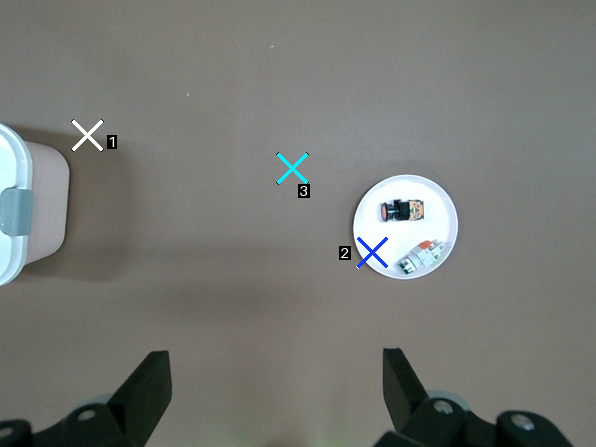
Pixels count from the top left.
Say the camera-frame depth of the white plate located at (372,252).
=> Roughly 651 mm.
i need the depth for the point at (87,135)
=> It's 629 mm away.
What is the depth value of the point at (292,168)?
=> About 638 mm.
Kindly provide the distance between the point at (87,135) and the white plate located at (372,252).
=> Best guess: 548 mm.
